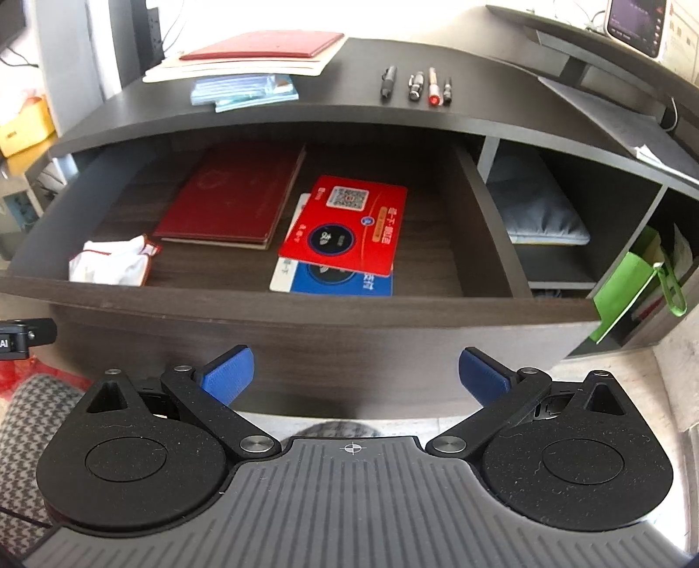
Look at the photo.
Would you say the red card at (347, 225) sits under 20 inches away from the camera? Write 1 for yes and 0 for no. 1
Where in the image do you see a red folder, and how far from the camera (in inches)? (245, 55), 10 inches
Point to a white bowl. There isn't a white bowl in this view.
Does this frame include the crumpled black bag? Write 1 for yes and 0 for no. 0
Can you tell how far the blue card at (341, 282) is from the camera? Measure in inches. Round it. 13 inches.
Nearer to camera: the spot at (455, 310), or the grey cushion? The spot at (455, 310).
